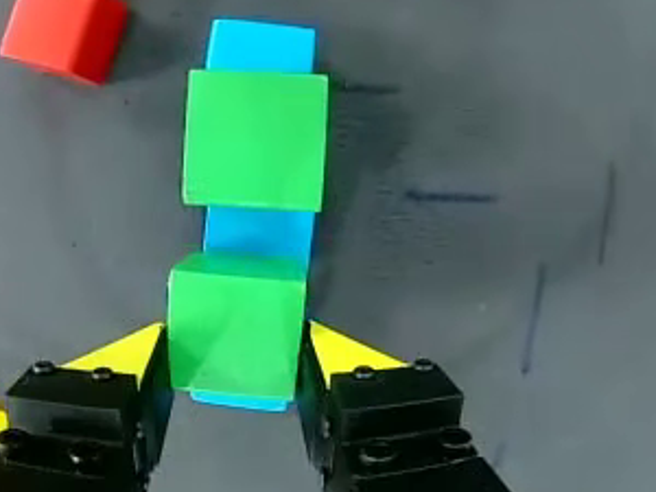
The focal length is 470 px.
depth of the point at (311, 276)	16.1 cm.
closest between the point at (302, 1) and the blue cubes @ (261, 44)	The blue cubes @ (261, 44).
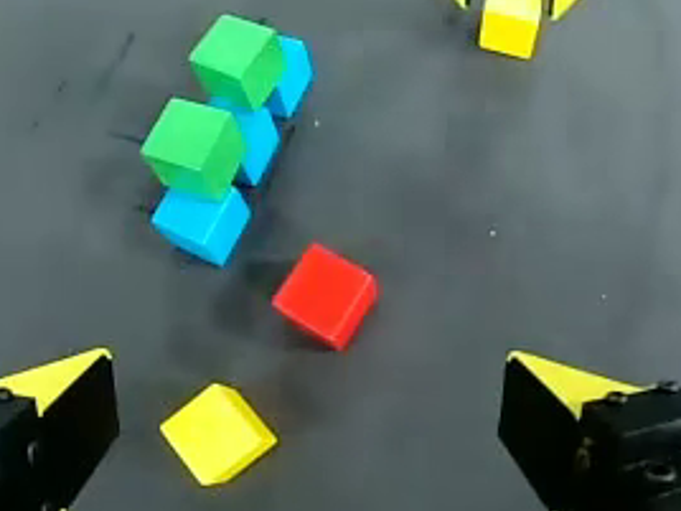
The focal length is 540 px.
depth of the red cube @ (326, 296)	21.0 cm.
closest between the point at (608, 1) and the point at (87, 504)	The point at (87, 504).
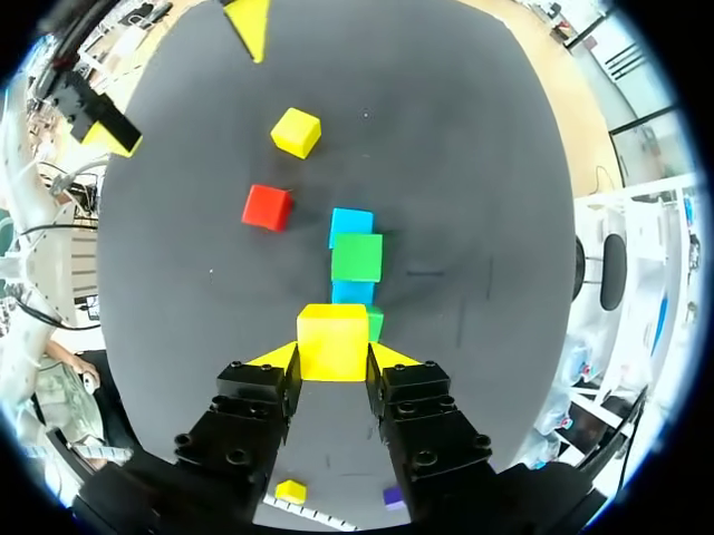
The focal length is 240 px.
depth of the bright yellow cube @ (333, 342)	9.6 cm.
